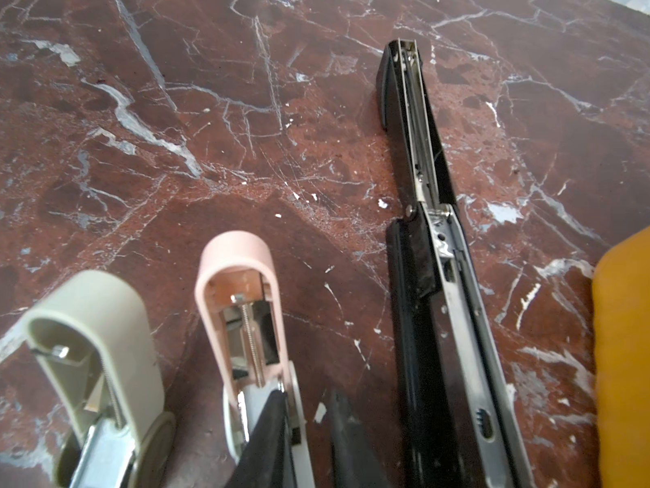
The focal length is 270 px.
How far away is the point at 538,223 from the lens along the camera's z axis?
7.23 inches

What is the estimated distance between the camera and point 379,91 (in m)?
0.213

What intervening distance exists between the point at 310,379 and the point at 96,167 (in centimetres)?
17.1

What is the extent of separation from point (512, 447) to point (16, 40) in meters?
0.387

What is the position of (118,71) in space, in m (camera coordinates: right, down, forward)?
(-0.157, -0.123, 0.198)

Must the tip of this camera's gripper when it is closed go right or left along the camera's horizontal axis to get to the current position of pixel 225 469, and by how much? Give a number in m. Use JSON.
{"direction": "left", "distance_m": 0.031}

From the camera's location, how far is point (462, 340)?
111mm

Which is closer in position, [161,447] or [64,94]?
[161,447]

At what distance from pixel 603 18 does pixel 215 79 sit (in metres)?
0.416

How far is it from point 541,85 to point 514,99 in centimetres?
3.8

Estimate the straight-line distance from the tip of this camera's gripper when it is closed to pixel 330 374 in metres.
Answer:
0.035

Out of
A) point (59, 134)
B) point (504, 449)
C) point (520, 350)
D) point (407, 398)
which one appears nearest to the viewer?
point (504, 449)

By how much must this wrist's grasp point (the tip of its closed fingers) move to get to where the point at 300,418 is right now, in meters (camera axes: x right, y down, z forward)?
(-0.001, 0.008, 0.006)

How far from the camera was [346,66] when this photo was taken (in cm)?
23.3

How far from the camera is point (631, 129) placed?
0.785 feet

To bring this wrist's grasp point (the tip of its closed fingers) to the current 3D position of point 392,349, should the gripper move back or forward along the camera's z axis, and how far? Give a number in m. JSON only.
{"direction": "forward", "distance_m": 0.042}

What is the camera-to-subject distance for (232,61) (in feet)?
0.719

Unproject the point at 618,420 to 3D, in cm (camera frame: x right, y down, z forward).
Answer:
(11.8, 6.7, 12.0)

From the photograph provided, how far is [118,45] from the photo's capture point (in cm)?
21.1

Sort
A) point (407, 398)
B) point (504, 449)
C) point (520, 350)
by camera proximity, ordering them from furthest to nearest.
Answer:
point (520, 350) → point (407, 398) → point (504, 449)

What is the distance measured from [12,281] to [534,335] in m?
0.264

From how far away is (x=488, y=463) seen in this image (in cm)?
9.2

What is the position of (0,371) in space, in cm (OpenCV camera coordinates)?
(-14.1, 5.1, 10.8)

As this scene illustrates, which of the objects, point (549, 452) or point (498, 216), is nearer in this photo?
point (549, 452)

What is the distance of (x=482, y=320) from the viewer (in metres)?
0.117

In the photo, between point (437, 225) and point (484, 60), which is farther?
point (484, 60)

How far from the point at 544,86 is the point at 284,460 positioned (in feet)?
1.061
